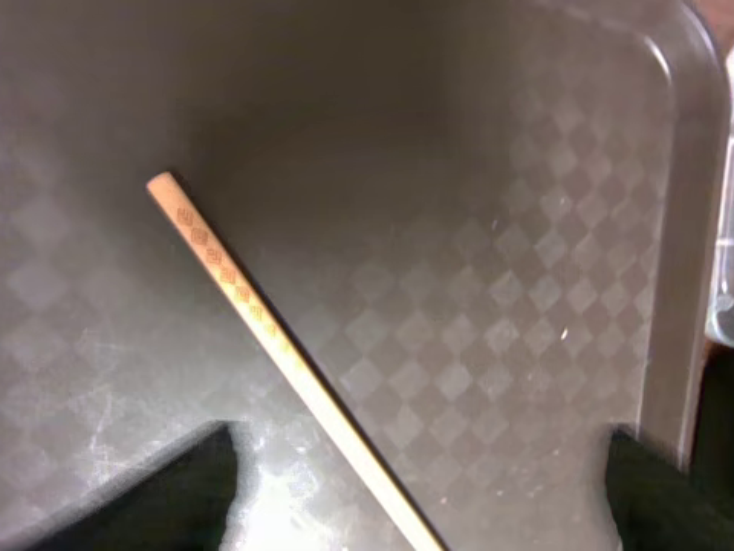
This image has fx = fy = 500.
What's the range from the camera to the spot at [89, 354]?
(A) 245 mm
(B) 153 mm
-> B
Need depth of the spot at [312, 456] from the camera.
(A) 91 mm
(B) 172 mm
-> B
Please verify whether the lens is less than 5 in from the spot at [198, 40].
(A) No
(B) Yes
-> A
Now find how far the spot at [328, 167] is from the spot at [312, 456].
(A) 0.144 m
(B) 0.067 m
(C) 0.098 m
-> C
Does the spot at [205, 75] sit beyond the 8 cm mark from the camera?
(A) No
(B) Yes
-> B
